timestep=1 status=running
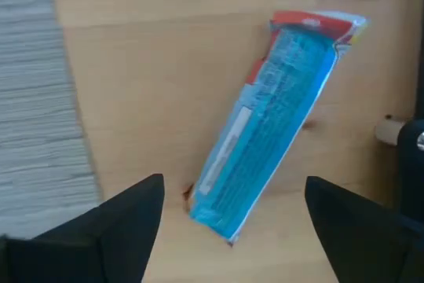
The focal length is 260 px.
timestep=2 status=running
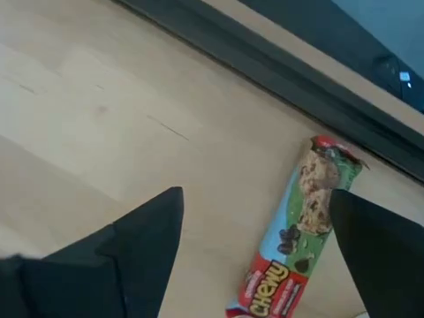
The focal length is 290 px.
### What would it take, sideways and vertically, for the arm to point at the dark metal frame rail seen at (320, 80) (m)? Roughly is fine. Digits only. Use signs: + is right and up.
0.04, 0.04

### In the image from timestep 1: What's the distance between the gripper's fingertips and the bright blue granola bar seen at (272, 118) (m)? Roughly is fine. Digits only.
0.03

